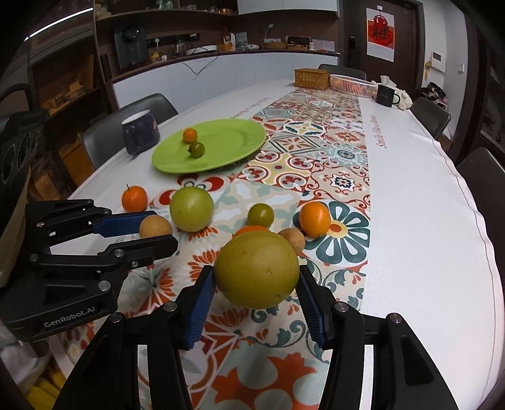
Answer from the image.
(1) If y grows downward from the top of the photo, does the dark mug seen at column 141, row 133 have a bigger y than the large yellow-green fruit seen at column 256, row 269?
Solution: no
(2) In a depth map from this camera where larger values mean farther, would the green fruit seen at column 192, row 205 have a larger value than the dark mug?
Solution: no
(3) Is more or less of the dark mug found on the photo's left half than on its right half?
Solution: more
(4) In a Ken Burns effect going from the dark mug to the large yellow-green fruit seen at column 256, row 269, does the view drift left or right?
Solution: right
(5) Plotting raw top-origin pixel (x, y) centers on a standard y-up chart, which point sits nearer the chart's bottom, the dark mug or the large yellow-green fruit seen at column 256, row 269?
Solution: the dark mug
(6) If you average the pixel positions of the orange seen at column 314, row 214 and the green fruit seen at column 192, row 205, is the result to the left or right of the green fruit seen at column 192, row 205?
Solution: right
